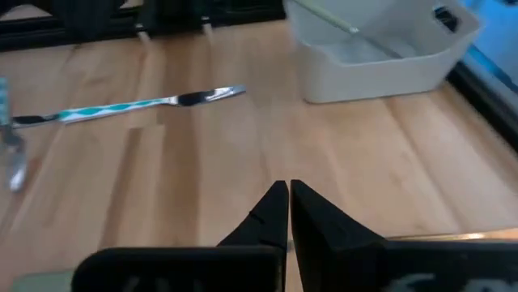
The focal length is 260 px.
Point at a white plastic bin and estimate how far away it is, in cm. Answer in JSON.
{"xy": [346, 70], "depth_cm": 28.2}
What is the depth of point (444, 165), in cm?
26.0
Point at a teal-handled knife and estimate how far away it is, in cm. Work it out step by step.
Pixel: (69, 116)
Endpoints: (13, 124), (245, 91)
Apparent size = √((245 − 13)² + (124 − 91)²) = 234 px
Real size ≈ 29.5 cm
Distance = focal length × real size / apparent size = 260 × 29.5 / 234 = 32.8 cm
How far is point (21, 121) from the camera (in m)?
0.329
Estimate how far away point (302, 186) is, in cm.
9.6
